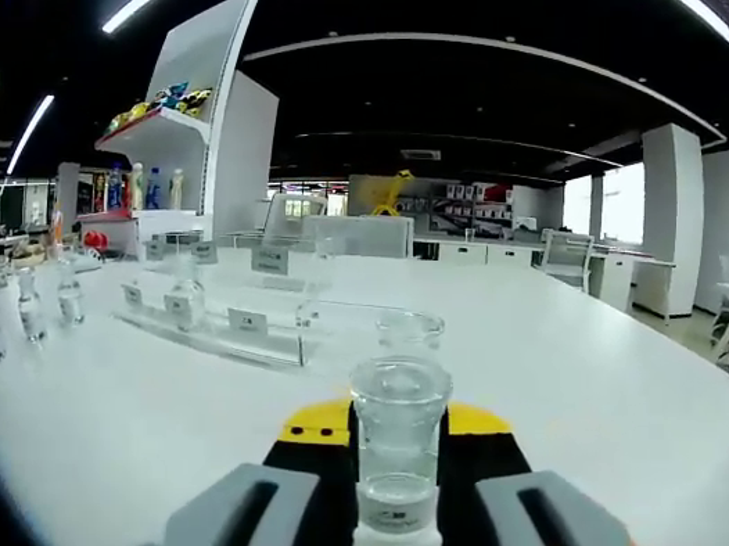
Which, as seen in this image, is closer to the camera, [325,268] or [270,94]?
[325,268]

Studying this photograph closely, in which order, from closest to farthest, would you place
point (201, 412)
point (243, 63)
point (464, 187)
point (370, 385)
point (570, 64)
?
1. point (370, 385)
2. point (201, 412)
3. point (570, 64)
4. point (243, 63)
5. point (464, 187)

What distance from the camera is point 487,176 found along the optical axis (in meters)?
4.994

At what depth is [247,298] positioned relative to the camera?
0.309 meters

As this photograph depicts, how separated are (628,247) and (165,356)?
5.176 metres

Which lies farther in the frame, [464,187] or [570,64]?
[464,187]

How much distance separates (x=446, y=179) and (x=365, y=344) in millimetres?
5370

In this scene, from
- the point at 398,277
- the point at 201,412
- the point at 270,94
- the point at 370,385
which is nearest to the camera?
the point at 370,385

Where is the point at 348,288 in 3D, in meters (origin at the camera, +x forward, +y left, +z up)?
(0.623, 0.034, -0.034)

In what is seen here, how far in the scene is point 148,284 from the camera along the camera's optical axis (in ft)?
1.112

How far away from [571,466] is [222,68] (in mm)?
1552

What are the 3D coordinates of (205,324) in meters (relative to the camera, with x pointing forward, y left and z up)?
(0.299, 0.184, -0.060)

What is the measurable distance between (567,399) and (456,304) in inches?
12.98

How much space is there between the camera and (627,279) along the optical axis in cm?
196.7

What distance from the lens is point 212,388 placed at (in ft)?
0.728

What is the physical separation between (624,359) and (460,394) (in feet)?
0.790

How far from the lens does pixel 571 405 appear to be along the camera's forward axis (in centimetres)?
19.1

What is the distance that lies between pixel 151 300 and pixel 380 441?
1.229 ft

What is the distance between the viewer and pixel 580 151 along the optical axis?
3.864m

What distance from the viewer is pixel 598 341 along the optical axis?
0.313m

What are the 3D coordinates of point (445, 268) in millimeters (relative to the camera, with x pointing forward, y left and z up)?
(961, -273, 16)

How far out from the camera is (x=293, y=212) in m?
1.601
